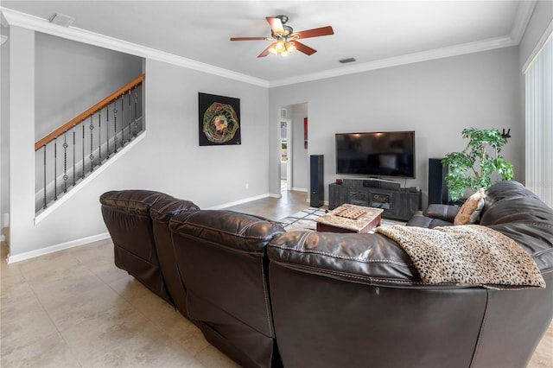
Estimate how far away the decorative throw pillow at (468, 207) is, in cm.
255.5
